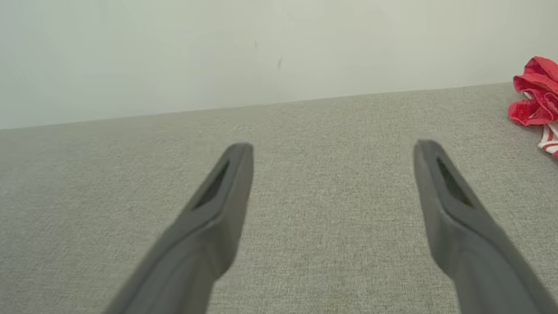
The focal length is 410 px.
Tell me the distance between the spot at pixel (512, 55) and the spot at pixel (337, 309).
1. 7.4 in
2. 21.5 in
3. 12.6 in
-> 2
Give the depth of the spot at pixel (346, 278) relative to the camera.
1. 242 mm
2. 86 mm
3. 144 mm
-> 1
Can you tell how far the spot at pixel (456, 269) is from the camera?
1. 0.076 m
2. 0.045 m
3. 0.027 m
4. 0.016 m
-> 1
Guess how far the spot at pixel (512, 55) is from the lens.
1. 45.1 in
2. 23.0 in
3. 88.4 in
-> 2
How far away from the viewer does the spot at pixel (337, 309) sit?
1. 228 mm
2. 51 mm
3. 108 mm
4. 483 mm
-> 1
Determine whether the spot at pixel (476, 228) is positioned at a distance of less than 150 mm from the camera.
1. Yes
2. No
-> 1
